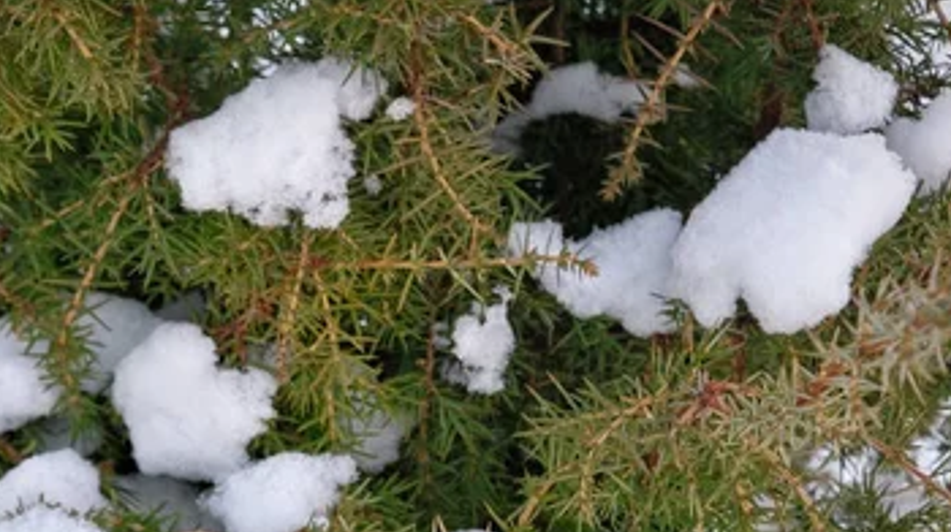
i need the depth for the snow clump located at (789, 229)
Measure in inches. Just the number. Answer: 29.9
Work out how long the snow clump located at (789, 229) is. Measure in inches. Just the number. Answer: 3.8
